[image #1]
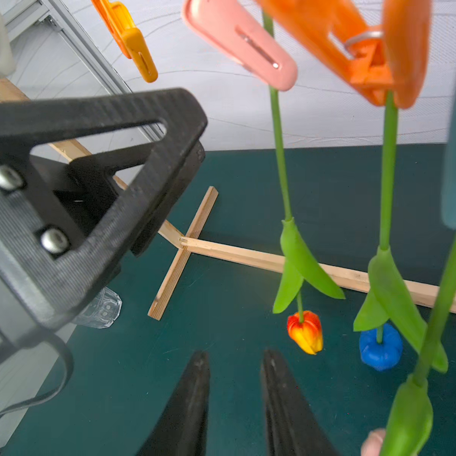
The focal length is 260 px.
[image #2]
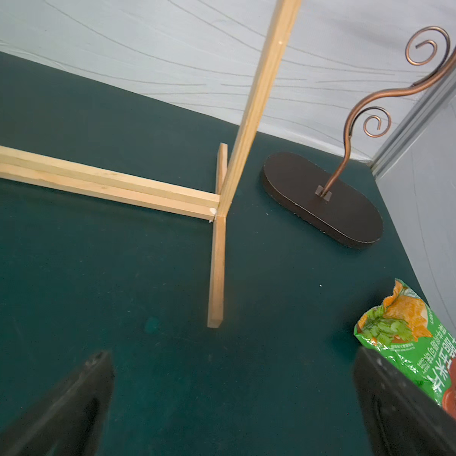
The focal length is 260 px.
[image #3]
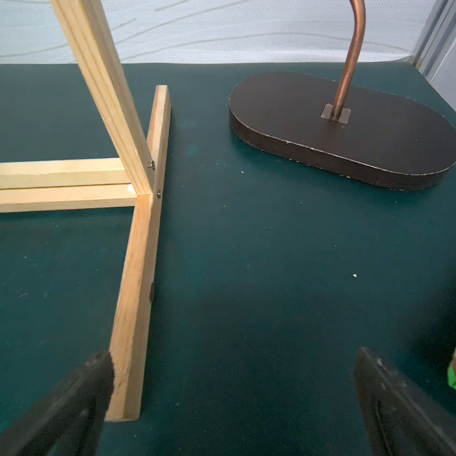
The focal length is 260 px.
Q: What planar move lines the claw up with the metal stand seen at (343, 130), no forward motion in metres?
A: Right: 0.110 m, up: 0.052 m.
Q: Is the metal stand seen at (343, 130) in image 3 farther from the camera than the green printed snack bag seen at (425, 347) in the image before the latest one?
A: No.
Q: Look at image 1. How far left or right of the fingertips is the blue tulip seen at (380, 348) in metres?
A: Right: 0.171 m.
